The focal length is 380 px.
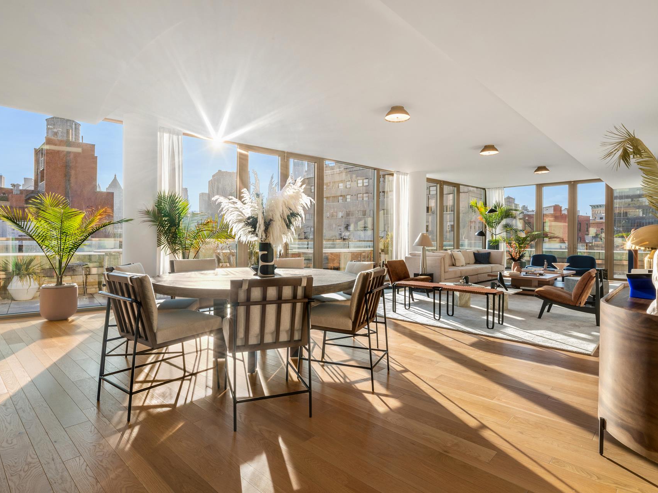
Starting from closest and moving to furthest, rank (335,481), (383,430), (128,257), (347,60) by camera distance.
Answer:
(335,481) → (383,430) → (347,60) → (128,257)

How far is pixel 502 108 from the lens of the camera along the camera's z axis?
4745mm

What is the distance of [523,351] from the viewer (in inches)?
142

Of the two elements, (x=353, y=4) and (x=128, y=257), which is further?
(x=128, y=257)

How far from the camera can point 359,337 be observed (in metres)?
4.22

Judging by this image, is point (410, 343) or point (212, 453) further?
point (410, 343)

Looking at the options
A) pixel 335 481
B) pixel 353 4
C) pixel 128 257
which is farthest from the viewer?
pixel 128 257

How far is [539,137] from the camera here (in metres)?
6.08

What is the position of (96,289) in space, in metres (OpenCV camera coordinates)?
(-3.30, 0.61, 5.54)

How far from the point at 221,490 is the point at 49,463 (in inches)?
35.8

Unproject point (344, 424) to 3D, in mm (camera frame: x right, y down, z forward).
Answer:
(93, 1042, 2215)

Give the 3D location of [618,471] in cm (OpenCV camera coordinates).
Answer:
(136, 106, 173)

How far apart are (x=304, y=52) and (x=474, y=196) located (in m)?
9.91

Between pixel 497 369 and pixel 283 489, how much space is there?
7.10 feet

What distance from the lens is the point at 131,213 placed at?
5.34 m

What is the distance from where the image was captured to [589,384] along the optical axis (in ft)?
9.09

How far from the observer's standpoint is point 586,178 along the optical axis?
10.0 m

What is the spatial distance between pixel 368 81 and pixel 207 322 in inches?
114

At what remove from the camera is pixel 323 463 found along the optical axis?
72.3 inches

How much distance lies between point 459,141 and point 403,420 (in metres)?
5.36

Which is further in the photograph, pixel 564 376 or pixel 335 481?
pixel 564 376

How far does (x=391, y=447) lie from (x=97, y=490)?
4.44 feet

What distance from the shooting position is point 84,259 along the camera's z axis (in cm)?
546
